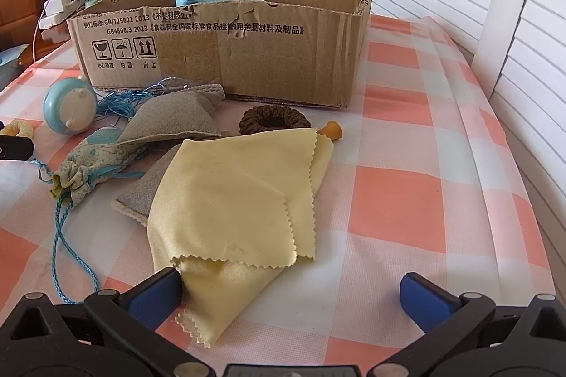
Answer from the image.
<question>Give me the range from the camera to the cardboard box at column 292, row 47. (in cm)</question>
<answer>21.6 cm, roughly.</answer>
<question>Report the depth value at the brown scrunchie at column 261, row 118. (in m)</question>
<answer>I'd estimate 0.224 m.</answer>
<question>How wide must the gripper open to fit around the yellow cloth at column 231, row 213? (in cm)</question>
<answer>roughly 7.9 cm</answer>
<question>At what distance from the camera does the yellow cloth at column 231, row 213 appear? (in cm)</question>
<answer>Depth: 15.4 cm.</answer>
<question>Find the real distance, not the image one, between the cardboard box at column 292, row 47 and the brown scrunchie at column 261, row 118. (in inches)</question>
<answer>Around 2.1 in, point to point.</answer>
